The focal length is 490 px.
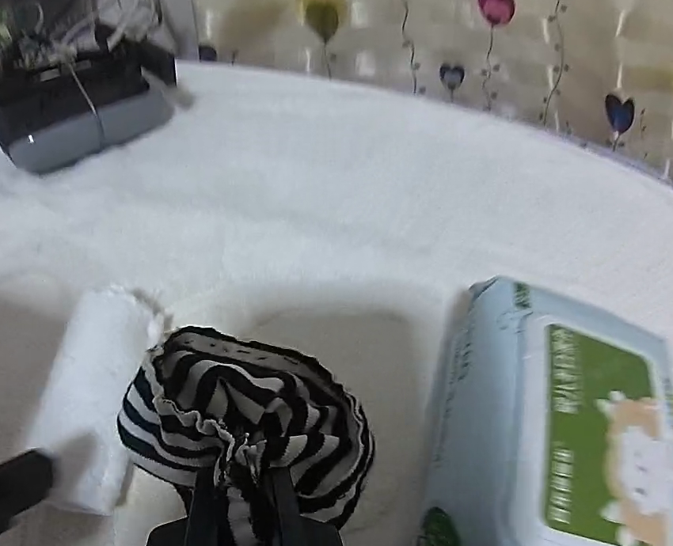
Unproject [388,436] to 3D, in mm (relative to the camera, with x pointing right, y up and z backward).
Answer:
(23, -67, -195)

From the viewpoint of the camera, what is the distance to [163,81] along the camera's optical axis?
341 millimetres

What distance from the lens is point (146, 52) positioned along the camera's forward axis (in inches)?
13.21

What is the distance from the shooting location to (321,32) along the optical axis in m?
0.51

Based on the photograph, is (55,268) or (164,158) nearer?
(55,268)

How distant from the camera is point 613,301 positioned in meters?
0.26

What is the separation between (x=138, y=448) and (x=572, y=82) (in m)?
0.61

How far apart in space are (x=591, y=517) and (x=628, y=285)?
213 millimetres

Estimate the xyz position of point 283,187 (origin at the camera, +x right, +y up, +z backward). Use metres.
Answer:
(-0.032, 0.055, -0.308)

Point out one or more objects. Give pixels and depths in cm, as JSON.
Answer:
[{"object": "white table cover", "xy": [320, 210], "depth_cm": 29.3}]

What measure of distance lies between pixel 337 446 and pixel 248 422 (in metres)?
0.03

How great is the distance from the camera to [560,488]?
0.11 metres

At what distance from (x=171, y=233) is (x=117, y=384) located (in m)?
0.12

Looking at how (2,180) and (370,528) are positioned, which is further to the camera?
(2,180)

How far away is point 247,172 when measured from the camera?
1.044ft

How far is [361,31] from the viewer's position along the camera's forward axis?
0.51m

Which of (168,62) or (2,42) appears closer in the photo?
(168,62)

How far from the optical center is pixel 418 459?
0.620ft
